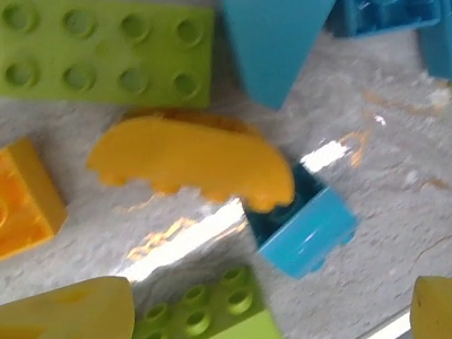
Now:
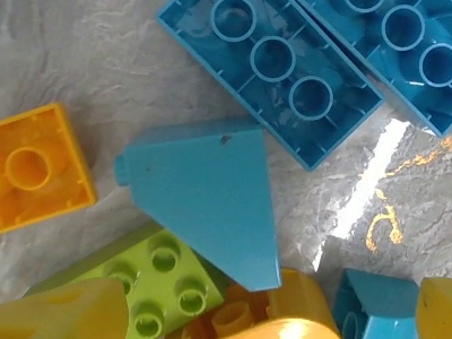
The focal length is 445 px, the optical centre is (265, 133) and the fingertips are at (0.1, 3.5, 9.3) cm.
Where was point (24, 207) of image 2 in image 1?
out of view
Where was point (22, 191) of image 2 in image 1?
out of view
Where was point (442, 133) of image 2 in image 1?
out of view
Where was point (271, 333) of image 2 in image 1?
[242, 146]
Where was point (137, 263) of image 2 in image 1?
[156, 22]
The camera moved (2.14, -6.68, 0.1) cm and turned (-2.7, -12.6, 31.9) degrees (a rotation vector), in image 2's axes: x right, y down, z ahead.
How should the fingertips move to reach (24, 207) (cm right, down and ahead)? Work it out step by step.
Match in image 1: out of view, so can't triangulate
Estimated depth ≈ 13.4 cm
Right of the camera = (x − centre x) × depth / focal length = (24 − 265) × 13.4 / 445 = -7.3 cm
Down from the camera = (y − centre y) × depth / focal length = (207 − 133) × 13.4 / 445 = 2.2 cm
Offset = (right, down, depth) − fingertips = (-7.3, 2.2, 13.4) − (0.1, 3.5, 9.3) = (-7.4, -1.3, 4.1) cm
Would the fingertips close on that exact spot? no
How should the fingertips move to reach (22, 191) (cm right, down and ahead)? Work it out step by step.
Match in image 1: out of view, so can't triangulate
Estimated depth ≈ 13.4 cm
Right of the camera = (x − centre x) × depth / focal length = (22 − 265) × 13.4 / 445 = -7.3 cm
Down from the camera = (y − centre y) × depth / focal length = (191 − 133) × 13.4 / 445 = 1.7 cm
Offset = (right, down, depth) − fingertips = (-7.3, 1.7, 13.4) − (0.1, 3.5, 9.3) = (-7.4, -1.8, 4.1) cm
Would the fingertips close on that exact spot? no
